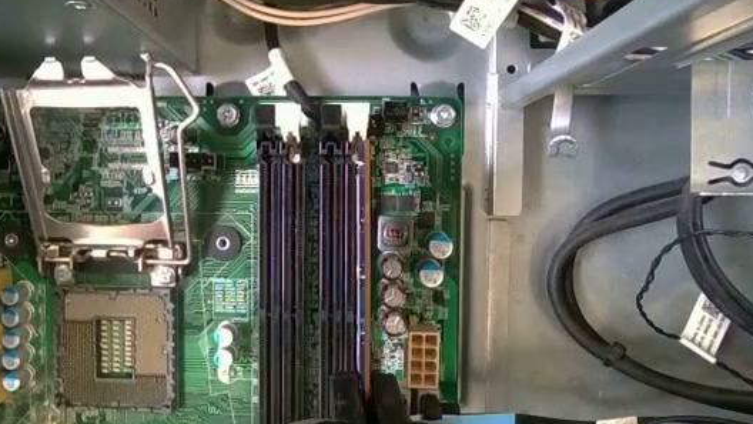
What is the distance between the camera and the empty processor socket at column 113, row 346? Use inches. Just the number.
7.7
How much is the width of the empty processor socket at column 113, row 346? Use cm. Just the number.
4.0
